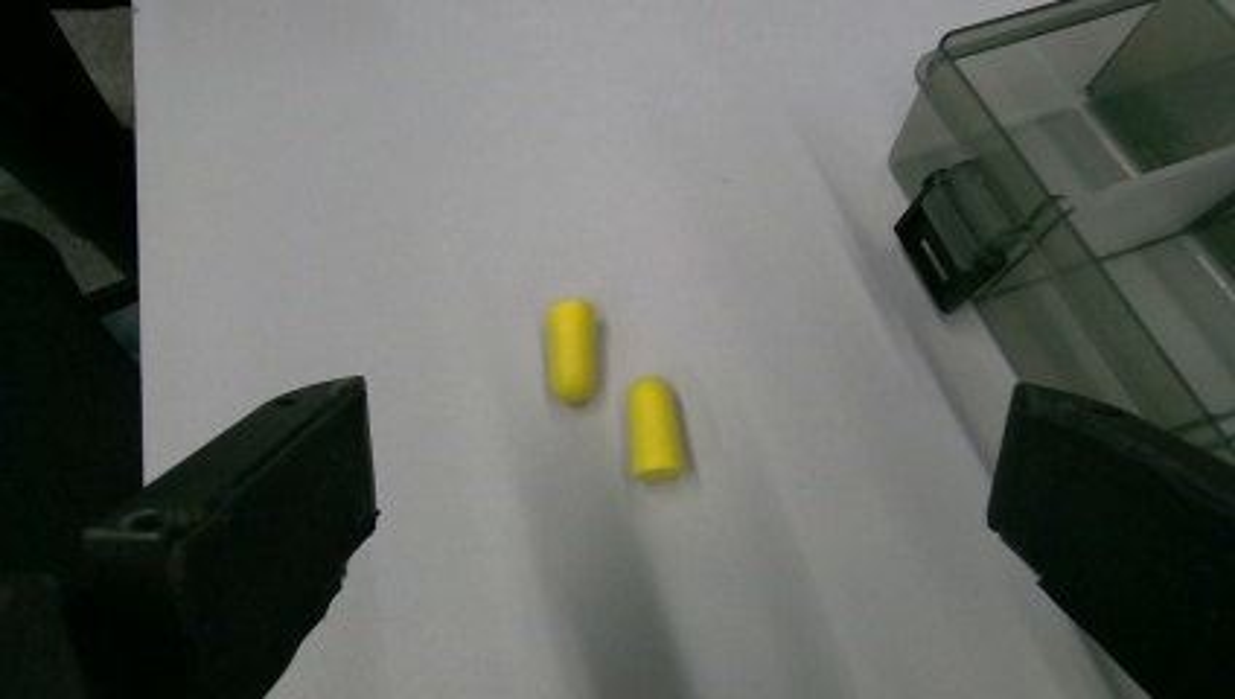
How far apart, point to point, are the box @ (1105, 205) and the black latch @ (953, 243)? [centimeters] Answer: Somewhere around 2.8 cm.
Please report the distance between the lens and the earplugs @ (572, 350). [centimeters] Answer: The depth is 15.6 cm.
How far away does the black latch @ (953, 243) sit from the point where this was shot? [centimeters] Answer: It's about 14.6 cm away.
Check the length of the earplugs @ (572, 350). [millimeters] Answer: Roughly 25 mm at its longest.
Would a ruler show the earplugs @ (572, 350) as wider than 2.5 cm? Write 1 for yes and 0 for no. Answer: 0
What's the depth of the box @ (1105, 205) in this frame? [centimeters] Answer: I'd estimate 13.0 cm.
